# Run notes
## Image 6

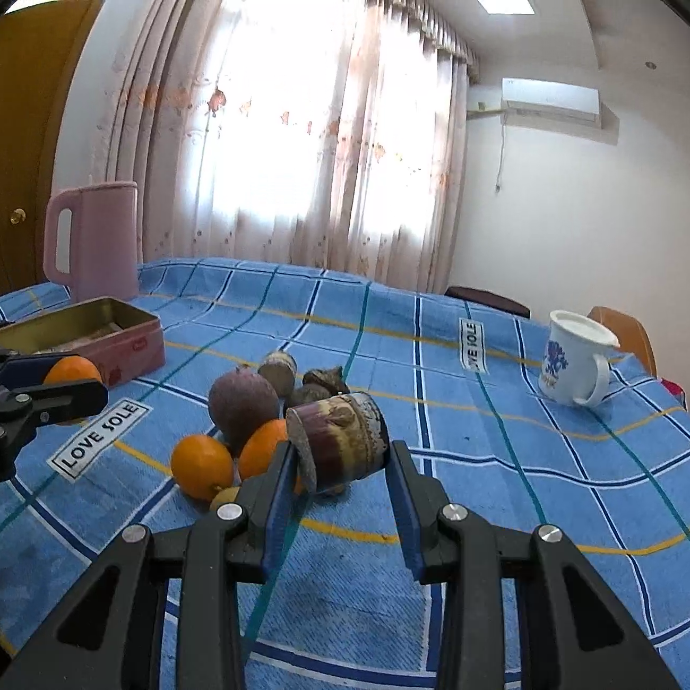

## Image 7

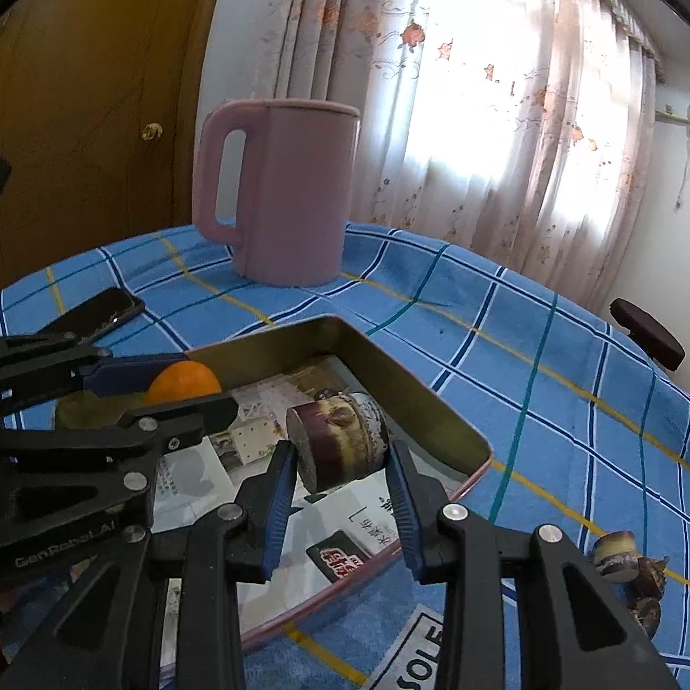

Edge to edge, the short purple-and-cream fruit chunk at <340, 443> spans 1.3 inches.
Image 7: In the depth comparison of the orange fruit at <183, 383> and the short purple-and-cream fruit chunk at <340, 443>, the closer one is the short purple-and-cream fruit chunk.
